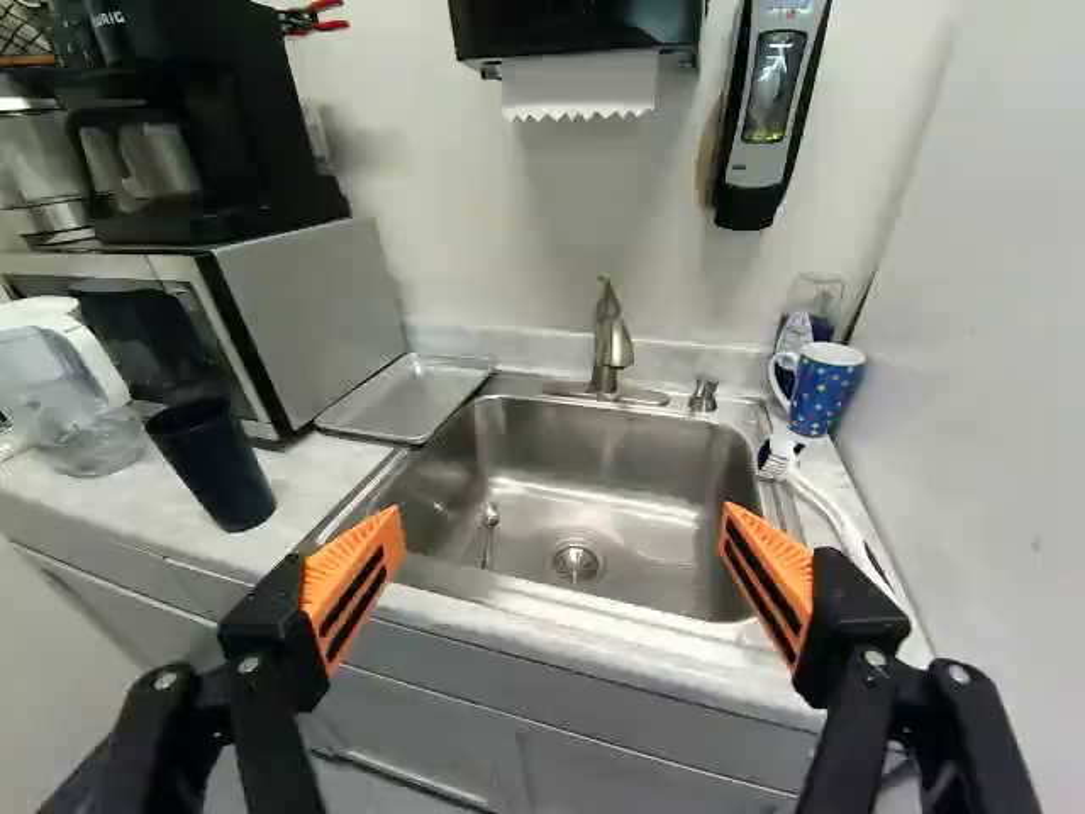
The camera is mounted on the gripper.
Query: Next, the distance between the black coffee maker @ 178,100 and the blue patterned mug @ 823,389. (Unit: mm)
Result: 1004 mm
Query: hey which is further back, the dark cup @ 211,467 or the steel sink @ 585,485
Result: the steel sink
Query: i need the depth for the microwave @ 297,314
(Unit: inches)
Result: 26.0 in
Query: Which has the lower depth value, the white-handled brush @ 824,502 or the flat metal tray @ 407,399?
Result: the white-handled brush
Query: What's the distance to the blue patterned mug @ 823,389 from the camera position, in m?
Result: 0.628 m
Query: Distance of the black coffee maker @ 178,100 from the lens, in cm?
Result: 51.7 cm
